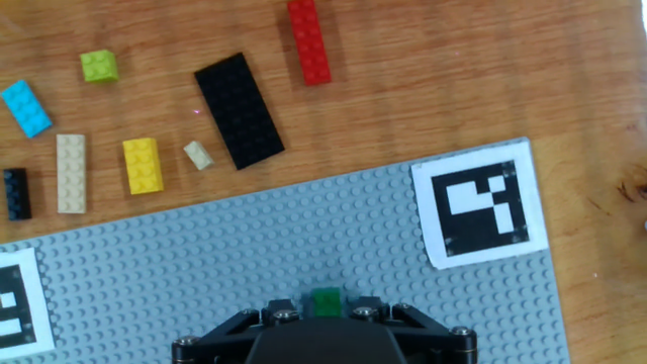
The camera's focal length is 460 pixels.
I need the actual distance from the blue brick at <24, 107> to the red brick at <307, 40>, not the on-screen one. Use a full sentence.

The Euclidean distance from the blue brick at <24, 107> to the red brick at <307, 40> measures 17.8 cm.

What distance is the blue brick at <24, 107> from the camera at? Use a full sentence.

From the lens, the blue brick at <24, 107> is about 27.9 cm away.

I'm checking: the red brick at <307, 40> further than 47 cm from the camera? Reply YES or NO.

NO

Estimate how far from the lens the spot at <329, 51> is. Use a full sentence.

The spot at <329, 51> is at a depth of 27.7 cm.

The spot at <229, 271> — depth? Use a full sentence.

The camera sees the spot at <229, 271> at a depth of 28.1 cm.

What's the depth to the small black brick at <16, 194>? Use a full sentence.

From the lens, the small black brick at <16, 194> is about 27.6 cm away.

